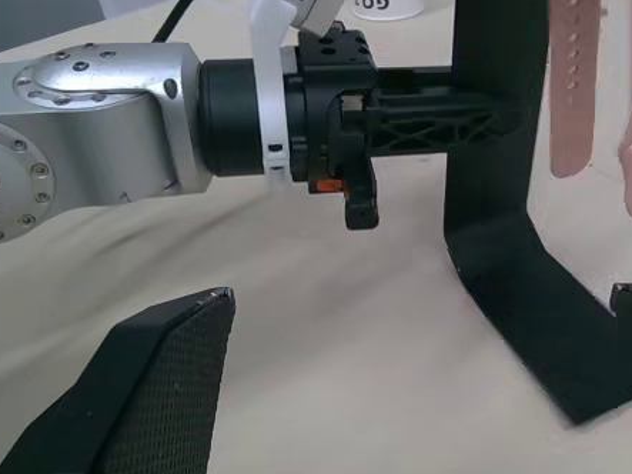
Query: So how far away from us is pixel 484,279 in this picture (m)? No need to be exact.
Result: 0.28 m
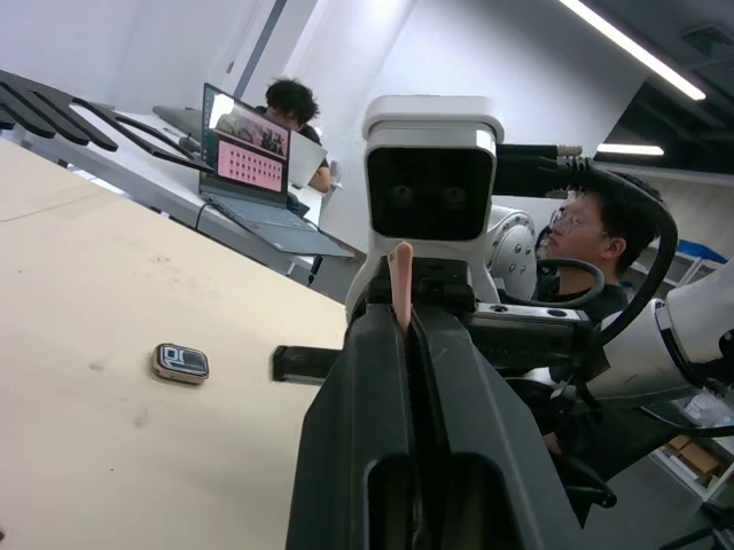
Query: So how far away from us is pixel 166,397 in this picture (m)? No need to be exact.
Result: 0.31 m
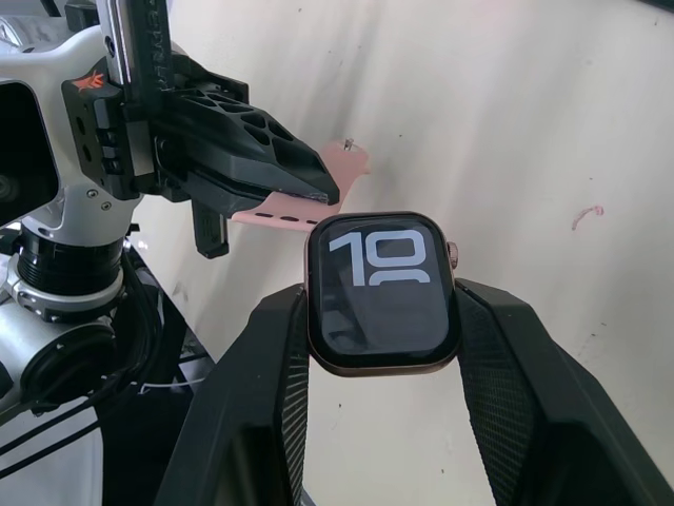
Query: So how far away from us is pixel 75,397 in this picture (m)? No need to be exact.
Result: 0.29 m
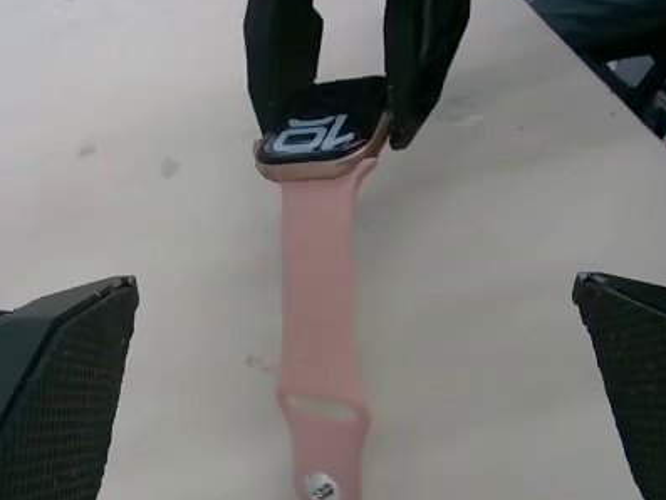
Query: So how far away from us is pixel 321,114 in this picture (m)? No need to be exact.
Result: 0.18 m
